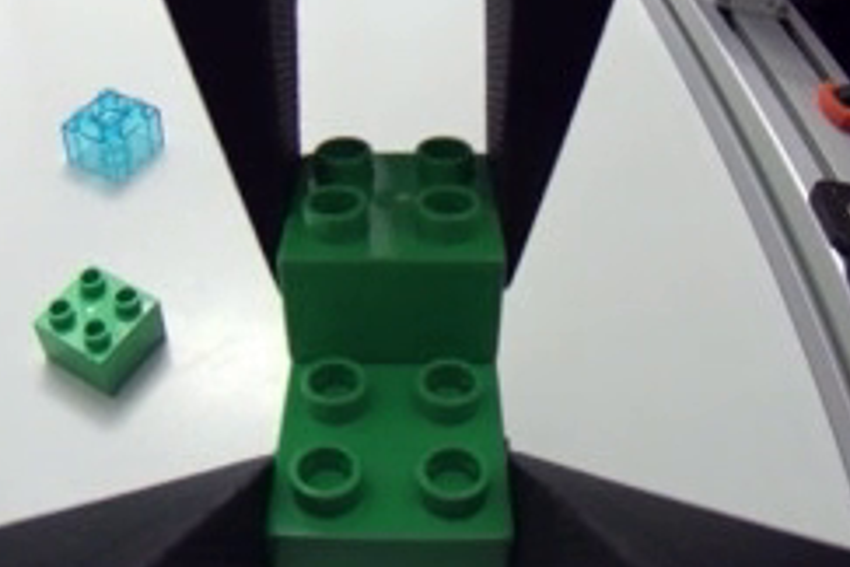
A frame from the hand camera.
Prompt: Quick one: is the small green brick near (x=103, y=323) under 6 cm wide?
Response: yes

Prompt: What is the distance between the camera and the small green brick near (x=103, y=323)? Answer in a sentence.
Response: The small green brick near (x=103, y=323) appears at a camera distance of 24.3 cm.

